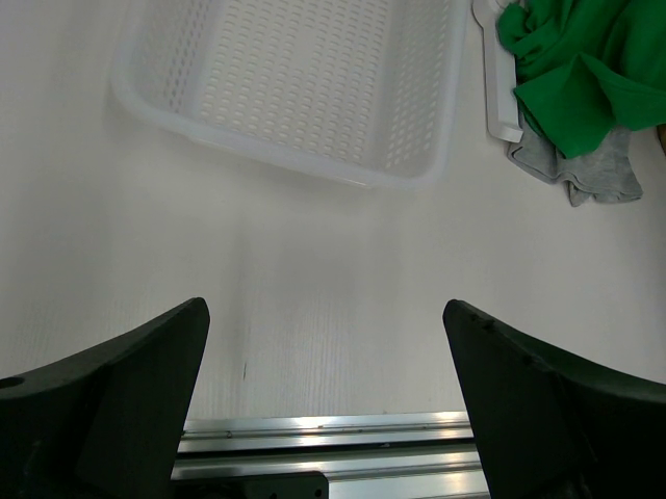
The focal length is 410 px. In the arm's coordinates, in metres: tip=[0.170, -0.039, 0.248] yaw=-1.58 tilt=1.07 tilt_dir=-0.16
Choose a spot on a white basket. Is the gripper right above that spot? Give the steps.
White basket: at (331, 88)
Spot straight below the gripper: (263, 319)
Error right in the picture: about 0.060 m
Error up in the picture: about 0.244 m
Picture right, in the arm's axes = (cos(yaw), sin(yaw)) = (cos(-1.58), sin(-1.58)) = (-0.009, -1.000)
Picture up, in the arm's axes = (-sin(yaw), cos(yaw)) = (1.000, -0.009)
Move = error right * picture right + error up * picture up = 0.060 * (-0.009, -1.000) + 0.244 * (1.000, -0.009) = (0.243, -0.062) m
Goal = tip + move = (0.170, -0.039) + (0.243, -0.062) = (0.413, -0.101) m
Length of the move = sqrt(0.243^2 + (-0.062)^2) = 0.251 m
Lined up (within 0.02 m)? 0.251 >= 0.02, so no
